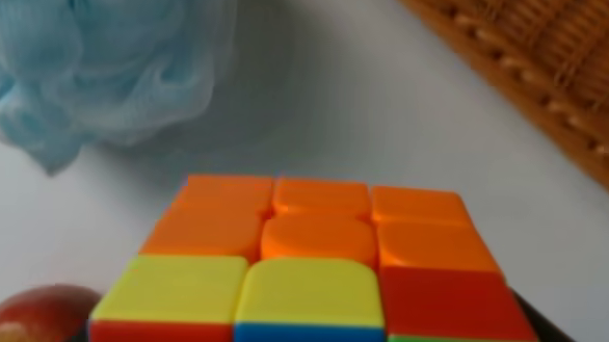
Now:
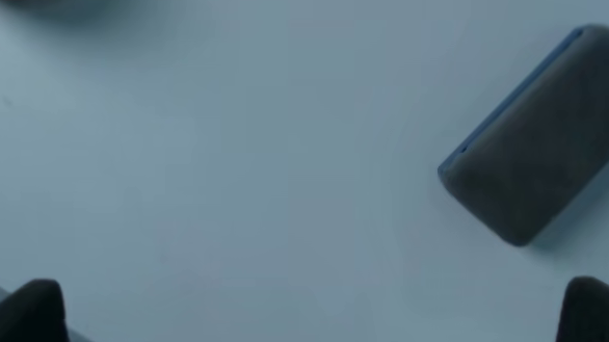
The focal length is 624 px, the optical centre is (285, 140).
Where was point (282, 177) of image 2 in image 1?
out of view
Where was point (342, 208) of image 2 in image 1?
out of view
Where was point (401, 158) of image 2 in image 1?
out of view
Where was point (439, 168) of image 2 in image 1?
out of view
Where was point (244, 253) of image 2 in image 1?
out of view
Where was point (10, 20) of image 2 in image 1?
out of view
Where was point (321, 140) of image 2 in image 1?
out of view
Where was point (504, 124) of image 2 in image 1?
out of view
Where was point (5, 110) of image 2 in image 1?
out of view
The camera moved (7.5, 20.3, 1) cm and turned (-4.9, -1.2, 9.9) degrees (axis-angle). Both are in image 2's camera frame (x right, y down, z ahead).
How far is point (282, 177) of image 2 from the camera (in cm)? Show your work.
In image 1: out of view, so can't triangulate
Estimated depth: about 34.4 cm
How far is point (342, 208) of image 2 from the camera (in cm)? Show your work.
In image 1: out of view, so can't triangulate
Estimated depth: about 34.4 cm
